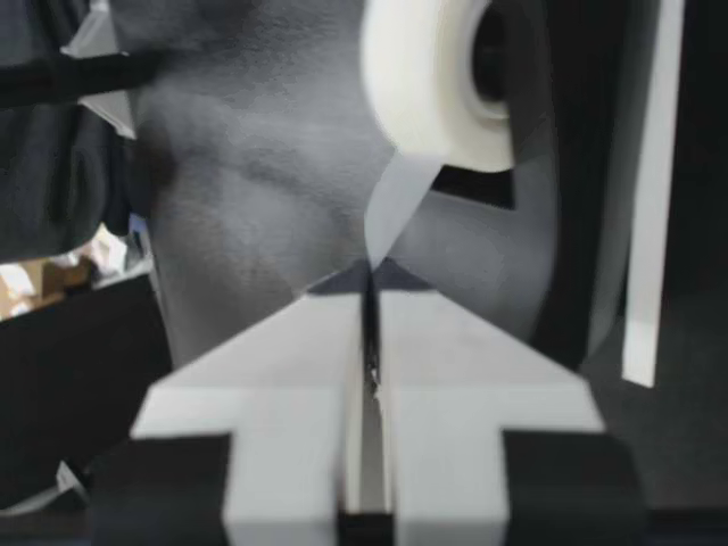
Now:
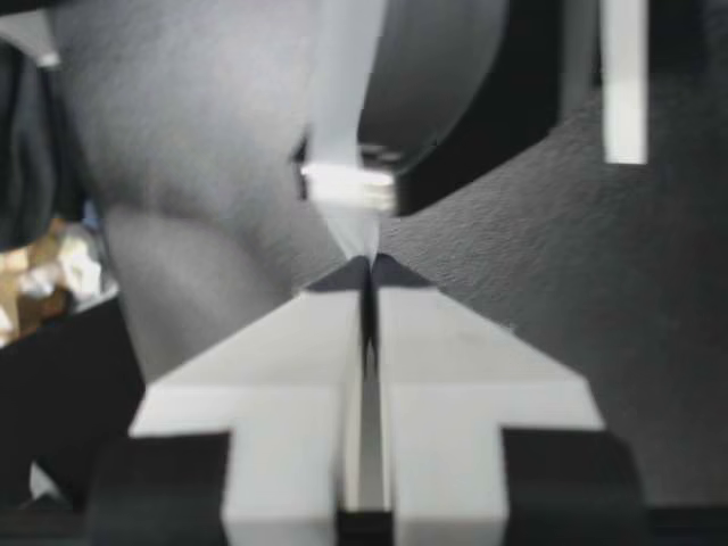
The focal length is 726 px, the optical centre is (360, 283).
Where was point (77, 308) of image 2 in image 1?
[101, 282]
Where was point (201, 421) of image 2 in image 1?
on the gripper
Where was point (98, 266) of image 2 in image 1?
[124, 246]
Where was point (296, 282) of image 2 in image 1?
hidden
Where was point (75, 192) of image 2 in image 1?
[124, 208]
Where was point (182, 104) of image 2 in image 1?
[250, 205]
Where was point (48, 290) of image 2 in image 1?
[74, 261]
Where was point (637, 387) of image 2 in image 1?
out of view
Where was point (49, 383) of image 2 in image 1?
[66, 353]
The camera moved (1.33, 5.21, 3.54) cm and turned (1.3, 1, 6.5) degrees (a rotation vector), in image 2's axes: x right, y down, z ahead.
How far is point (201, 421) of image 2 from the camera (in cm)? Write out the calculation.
Match in image 1: it moves with the camera, so can't triangulate
Depth ~ 6.4 cm
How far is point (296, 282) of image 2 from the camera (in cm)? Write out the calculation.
Match in image 1: hidden, so can't triangulate
Depth ~ 28.9 cm
